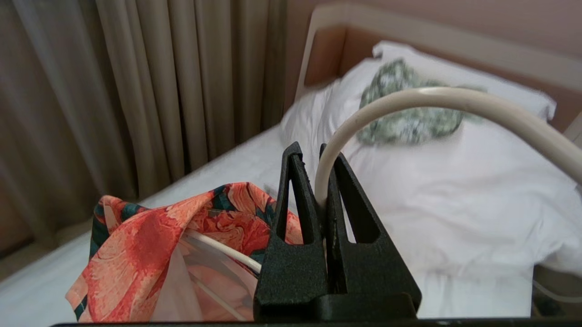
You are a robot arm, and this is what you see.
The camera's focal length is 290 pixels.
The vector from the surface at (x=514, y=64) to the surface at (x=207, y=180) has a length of 1.42 m.
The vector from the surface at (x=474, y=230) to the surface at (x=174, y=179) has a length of 1.59 m.
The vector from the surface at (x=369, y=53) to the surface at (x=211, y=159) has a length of 1.19 m.
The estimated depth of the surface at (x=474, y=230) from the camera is 0.85 m.
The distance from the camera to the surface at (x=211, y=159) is 1.97 m.
